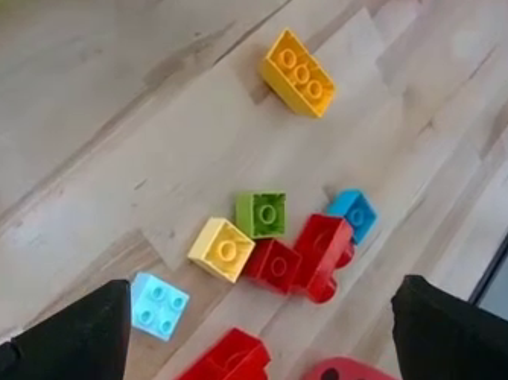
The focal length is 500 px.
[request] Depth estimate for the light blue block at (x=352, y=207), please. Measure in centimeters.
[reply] 39.4 centimeters
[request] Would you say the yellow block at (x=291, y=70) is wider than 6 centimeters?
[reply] No
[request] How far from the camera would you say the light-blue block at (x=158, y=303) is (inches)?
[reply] 12.0 inches
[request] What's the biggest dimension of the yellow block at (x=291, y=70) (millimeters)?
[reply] 63 millimeters
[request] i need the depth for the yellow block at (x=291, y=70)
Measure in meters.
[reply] 0.356 meters
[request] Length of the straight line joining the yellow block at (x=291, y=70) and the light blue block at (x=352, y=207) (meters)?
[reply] 0.119 meters
